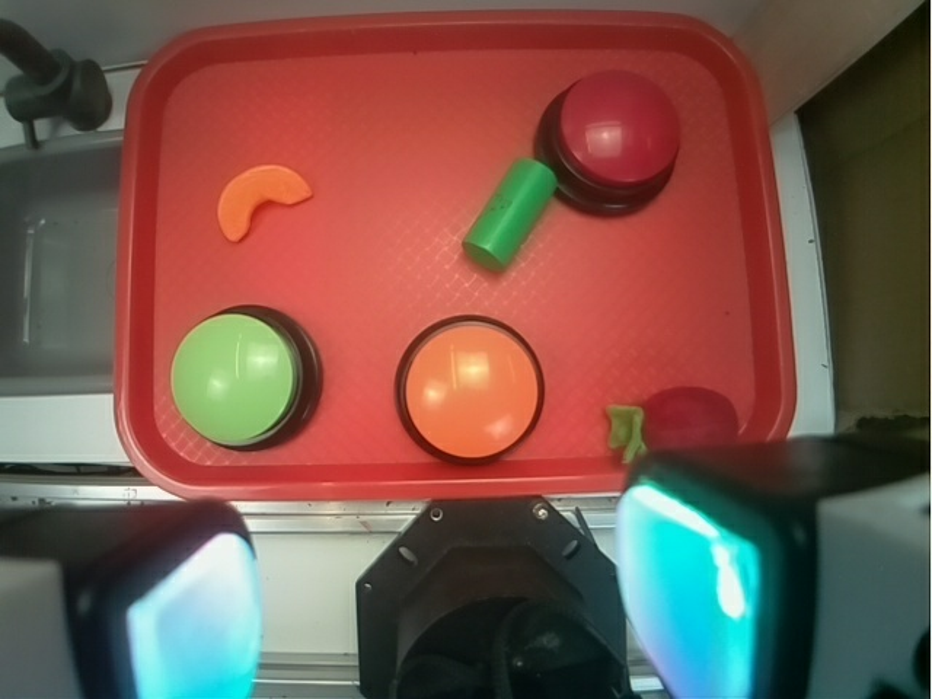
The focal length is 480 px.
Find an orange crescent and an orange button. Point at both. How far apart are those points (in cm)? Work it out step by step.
Orange crescent: pixel (262, 198), depth ≈ 29.8 cm
Orange button: pixel (472, 388), depth ≈ 26.0 cm
Offset across the image ≈ 17.4 cm
Depth offset = 29.8 − 26.0 = 3.8 cm
Total distance = √(offset across the image² + depth offset²) = √(17.4² + 3.8²) = 17.8 cm
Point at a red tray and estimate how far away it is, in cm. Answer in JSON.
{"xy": [759, 217], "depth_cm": 29.5}
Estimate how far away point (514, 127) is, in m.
0.307
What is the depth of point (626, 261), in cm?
30.0
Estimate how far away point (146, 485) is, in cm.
29.2
